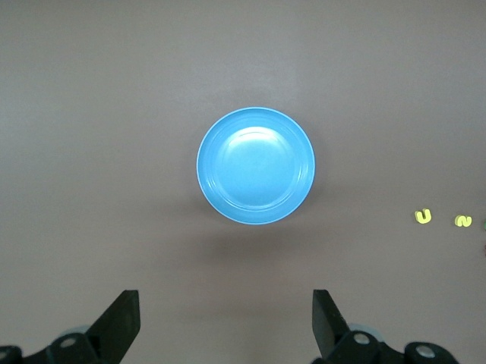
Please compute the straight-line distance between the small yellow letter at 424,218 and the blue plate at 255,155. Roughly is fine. It's about 32 centimeters.
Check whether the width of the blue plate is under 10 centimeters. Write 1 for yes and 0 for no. 0
